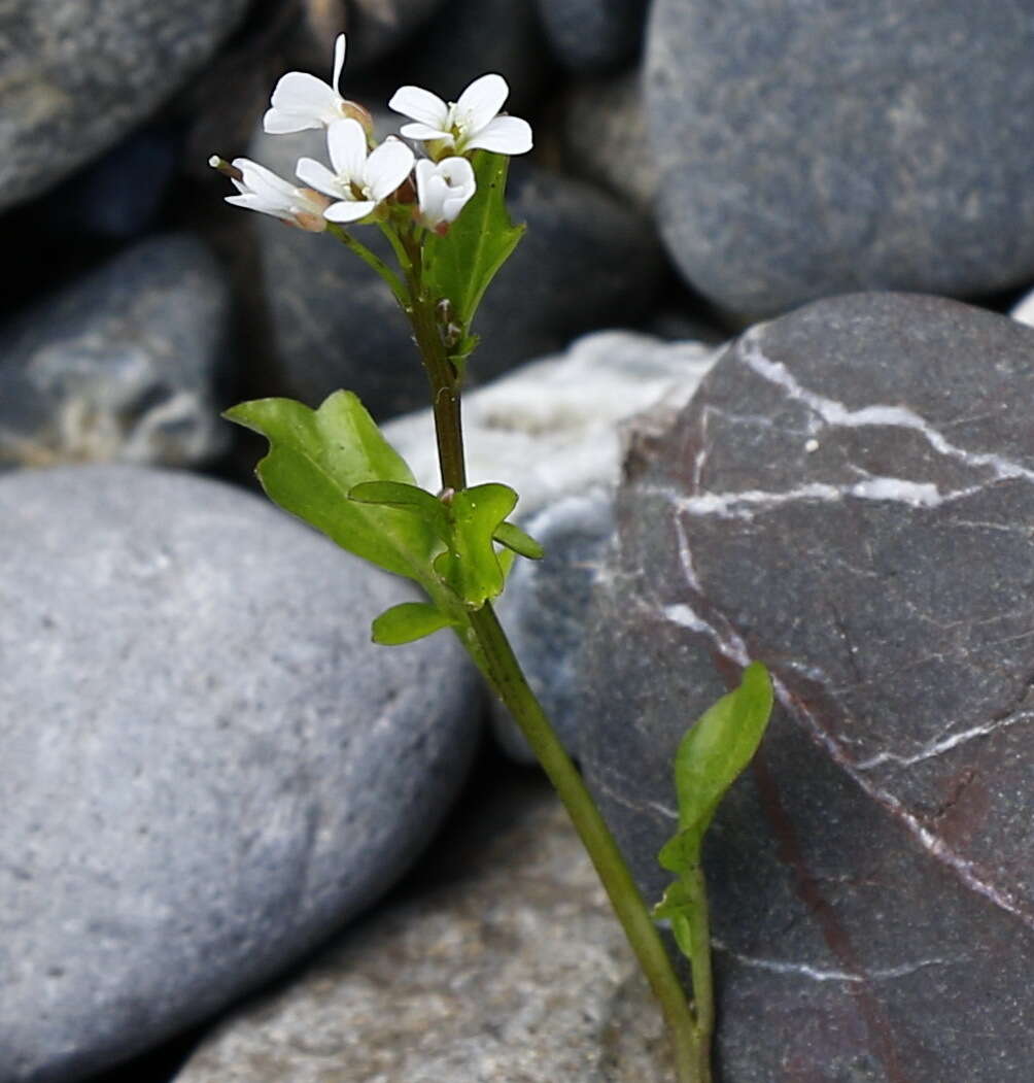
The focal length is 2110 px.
Width across the lobed green leaf at column 333, row 473, please.
=> ~0.7 cm.
Give the true size of the green leaf at column 716, row 762 along its longest axis.
=> ~1.2 cm.
How long is the flower cluster in actual size?
=> ~1.6 cm.
